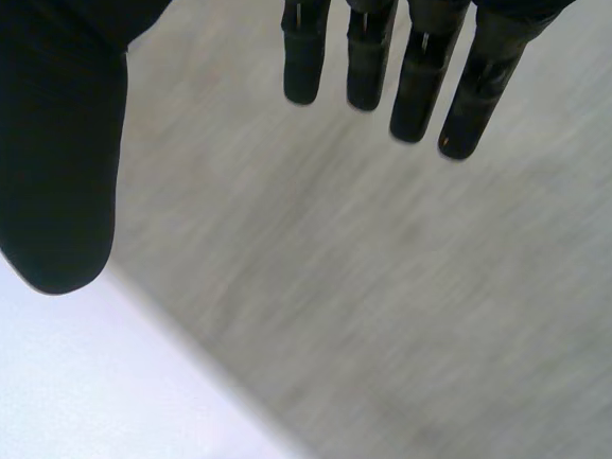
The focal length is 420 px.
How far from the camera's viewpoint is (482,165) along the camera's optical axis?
2.023 ft

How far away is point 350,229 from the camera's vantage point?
0.669 metres

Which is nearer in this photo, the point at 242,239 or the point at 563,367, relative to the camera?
the point at 563,367

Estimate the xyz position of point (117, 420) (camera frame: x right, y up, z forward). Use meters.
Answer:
(-0.217, -0.219, 0.469)

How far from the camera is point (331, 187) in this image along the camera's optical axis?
0.684 m

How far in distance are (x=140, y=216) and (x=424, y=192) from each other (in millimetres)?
523

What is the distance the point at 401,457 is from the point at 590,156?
1.655 feet

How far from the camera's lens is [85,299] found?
637mm

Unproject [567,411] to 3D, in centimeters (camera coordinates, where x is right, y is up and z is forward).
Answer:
(34.9, -24.3, 56.3)

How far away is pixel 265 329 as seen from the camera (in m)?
0.701

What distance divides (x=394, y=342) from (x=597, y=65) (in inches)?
18.97

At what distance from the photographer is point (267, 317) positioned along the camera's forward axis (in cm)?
70.1

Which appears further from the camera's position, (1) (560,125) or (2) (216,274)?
(2) (216,274)

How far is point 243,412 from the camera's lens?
64.2cm

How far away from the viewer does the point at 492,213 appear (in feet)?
1.995

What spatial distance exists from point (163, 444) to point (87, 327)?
0.686ft

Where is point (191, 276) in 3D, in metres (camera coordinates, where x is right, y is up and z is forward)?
(-0.208, -0.084, 0.751)

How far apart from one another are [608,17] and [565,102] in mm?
124

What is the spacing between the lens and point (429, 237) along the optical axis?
63.2 cm

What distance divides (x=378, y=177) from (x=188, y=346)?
0.426 metres

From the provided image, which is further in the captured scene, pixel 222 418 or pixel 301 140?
pixel 301 140
